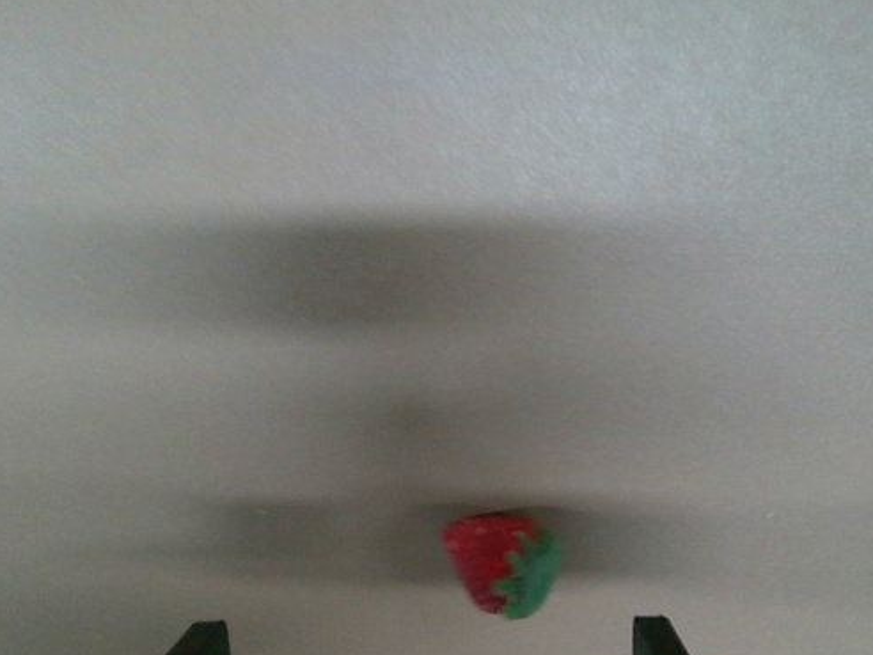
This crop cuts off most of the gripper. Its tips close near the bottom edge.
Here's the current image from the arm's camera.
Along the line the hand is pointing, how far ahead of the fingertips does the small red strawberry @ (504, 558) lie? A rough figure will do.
46 millimetres

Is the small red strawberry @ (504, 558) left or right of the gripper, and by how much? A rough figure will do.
right: 19 millimetres

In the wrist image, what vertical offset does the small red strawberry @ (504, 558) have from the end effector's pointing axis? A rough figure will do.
up: 4 millimetres

